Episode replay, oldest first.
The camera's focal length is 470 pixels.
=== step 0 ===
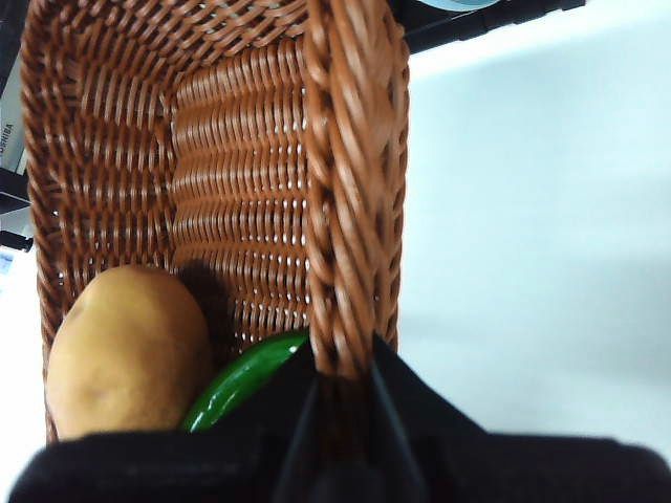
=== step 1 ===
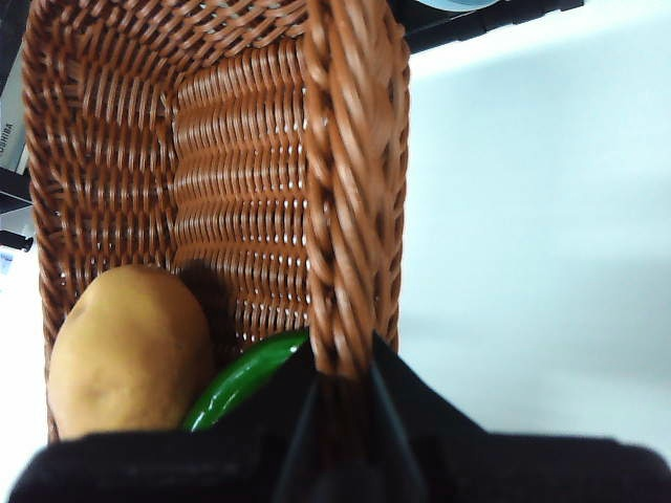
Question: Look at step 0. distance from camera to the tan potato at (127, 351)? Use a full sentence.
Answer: From where the picture was taken, the tan potato at (127, 351) is about 0.181 m away.

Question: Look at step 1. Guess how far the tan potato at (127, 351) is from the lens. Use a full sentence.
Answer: Judging by eye, the tan potato at (127, 351) is 0.181 m from the camera.

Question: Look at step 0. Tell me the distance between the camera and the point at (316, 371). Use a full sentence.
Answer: Measured from the camera, the point at (316, 371) is 0.106 m away.

